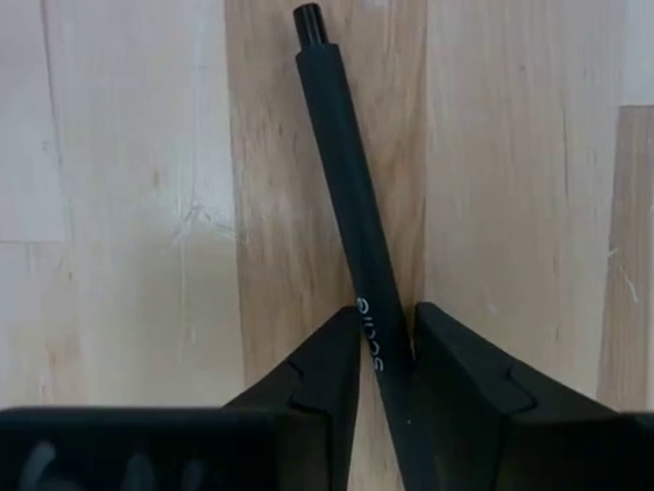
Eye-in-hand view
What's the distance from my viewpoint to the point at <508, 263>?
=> 0.099 metres from the camera.
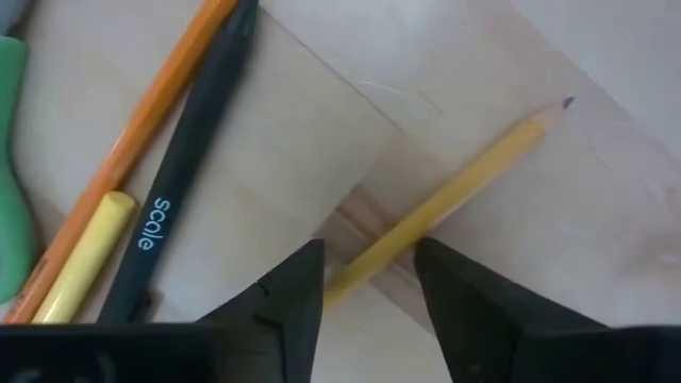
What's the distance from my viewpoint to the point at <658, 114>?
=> 0.092 metres from the camera.
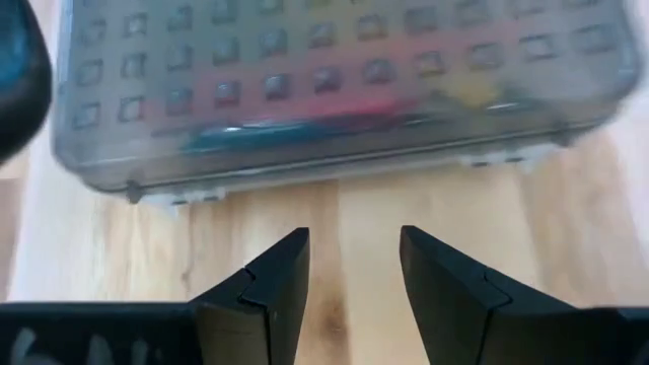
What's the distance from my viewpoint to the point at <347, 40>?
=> 0.116 metres from the camera.
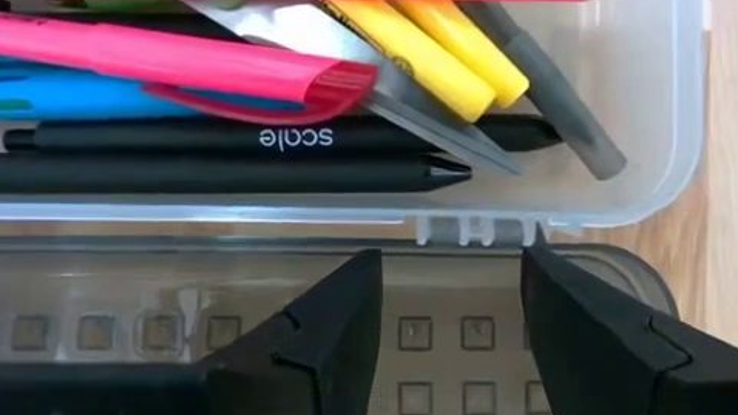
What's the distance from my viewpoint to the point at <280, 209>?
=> 0.135 metres from the camera.
